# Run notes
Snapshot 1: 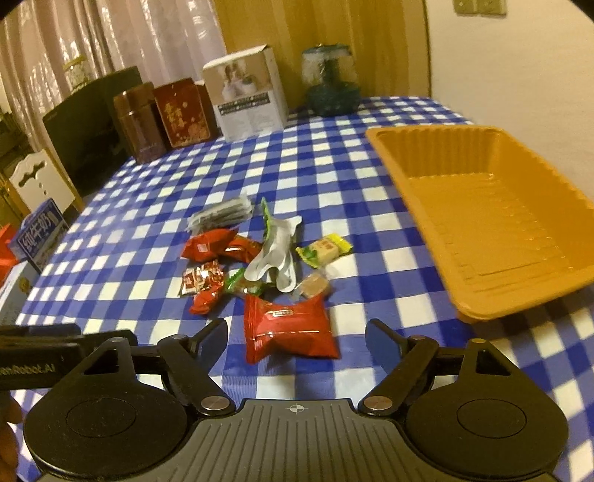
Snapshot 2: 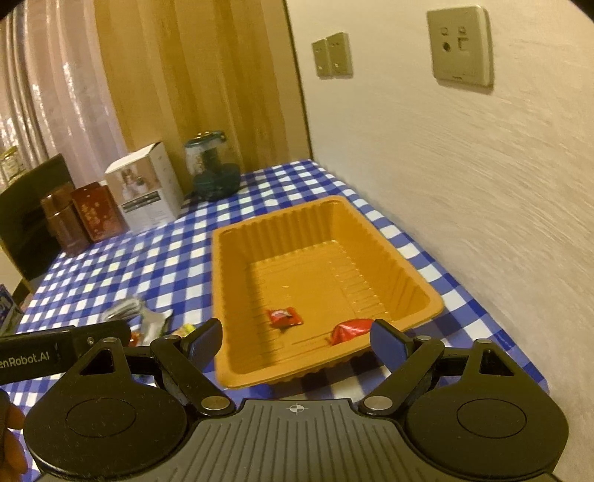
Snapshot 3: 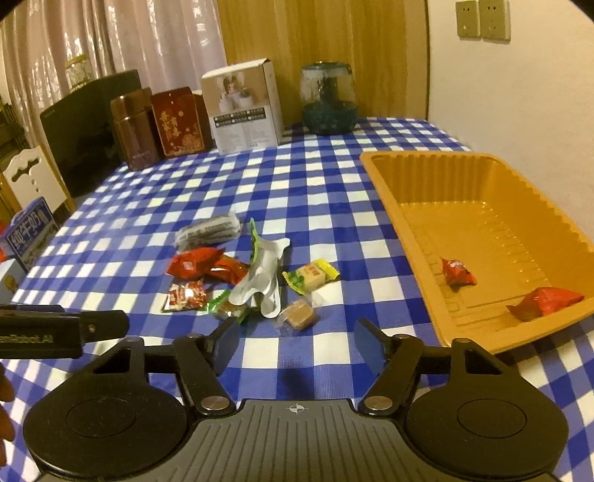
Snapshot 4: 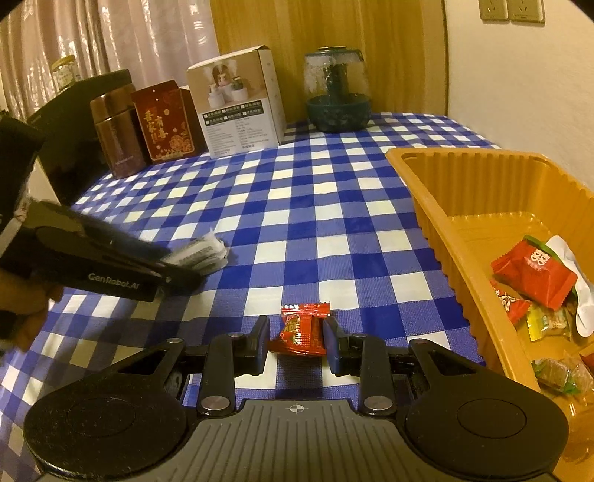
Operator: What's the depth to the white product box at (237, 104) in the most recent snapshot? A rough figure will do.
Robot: 415 mm
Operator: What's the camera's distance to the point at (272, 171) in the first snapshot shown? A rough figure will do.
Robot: 416 mm
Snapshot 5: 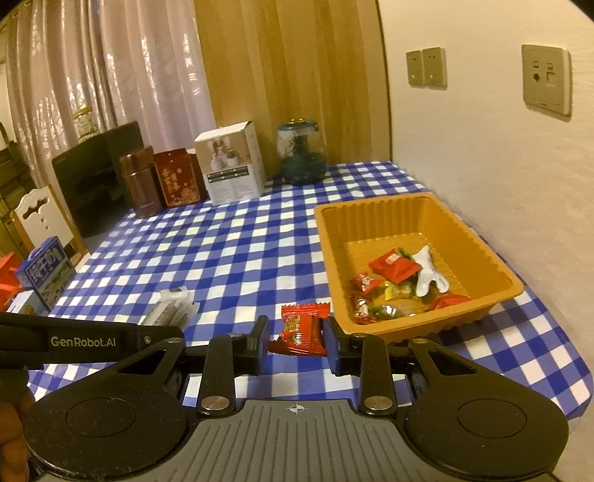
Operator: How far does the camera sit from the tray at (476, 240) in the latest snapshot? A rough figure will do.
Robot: 314 mm
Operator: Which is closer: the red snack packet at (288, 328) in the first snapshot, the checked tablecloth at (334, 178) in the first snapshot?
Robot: The red snack packet
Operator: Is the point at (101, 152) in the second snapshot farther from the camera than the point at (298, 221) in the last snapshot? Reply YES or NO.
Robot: YES
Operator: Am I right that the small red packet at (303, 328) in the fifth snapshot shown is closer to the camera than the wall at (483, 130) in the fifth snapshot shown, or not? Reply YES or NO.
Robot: YES
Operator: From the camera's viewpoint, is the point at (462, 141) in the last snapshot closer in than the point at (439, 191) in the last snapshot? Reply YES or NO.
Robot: YES
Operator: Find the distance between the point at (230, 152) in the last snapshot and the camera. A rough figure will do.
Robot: 629 mm
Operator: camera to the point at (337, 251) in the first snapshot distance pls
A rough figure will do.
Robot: 257 mm
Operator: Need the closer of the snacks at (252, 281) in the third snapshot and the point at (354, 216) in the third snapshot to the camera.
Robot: The snacks at (252, 281) in the third snapshot
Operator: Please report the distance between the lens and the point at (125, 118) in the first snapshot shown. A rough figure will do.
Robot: 512 mm
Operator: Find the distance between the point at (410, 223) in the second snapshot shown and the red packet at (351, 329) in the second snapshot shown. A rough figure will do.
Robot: 240 mm
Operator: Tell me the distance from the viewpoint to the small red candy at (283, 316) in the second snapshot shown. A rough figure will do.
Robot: 322 mm
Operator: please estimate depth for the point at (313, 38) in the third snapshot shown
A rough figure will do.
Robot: 505 mm
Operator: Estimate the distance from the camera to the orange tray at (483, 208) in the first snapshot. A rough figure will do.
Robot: 270 mm
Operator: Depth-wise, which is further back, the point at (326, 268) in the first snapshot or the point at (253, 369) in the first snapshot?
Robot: The point at (326, 268) in the first snapshot
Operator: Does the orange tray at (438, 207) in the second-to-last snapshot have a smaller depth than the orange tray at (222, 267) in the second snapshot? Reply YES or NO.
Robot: YES
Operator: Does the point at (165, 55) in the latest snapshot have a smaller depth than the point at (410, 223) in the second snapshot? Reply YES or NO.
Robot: NO
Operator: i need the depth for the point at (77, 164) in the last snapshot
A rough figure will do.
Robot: 773 mm
